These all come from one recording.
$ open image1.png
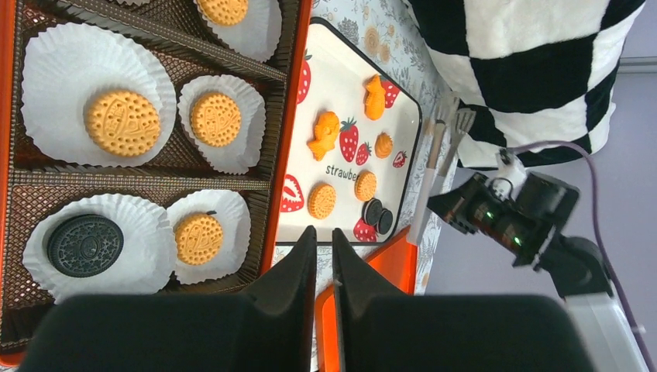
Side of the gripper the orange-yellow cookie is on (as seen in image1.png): left
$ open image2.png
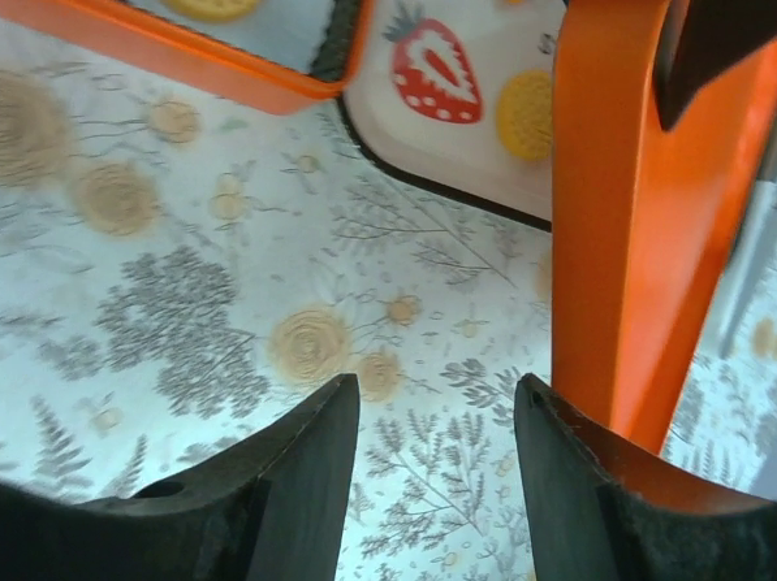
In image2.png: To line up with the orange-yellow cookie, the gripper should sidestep right.
